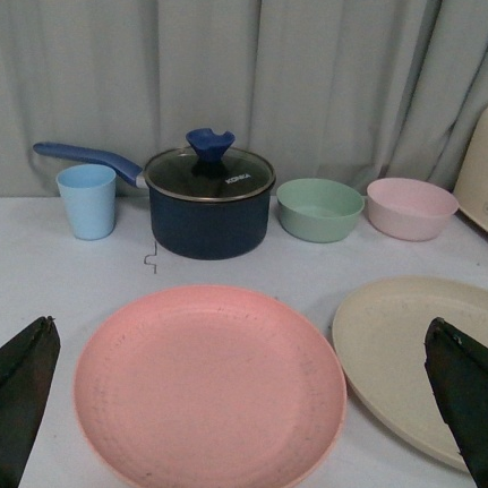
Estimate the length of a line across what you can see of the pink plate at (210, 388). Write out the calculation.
True size ≈ 22.5 cm
Opposite edges: (74, 388), (344, 388)
Apparent size = 344 - 74 = 270 px
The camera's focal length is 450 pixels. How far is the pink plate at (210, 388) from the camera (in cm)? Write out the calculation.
Distance from the camera = focal length × true size / apparent size = 450 × 22.5 / 270 = 37.5 cm
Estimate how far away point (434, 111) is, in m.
0.633
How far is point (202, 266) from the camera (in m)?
0.572
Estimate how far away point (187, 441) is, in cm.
35.8
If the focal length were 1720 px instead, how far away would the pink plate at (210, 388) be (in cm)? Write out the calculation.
Distance from the camera = focal length × true size / apparent size = 1720 × 22.5 / 270 = 143.3 cm
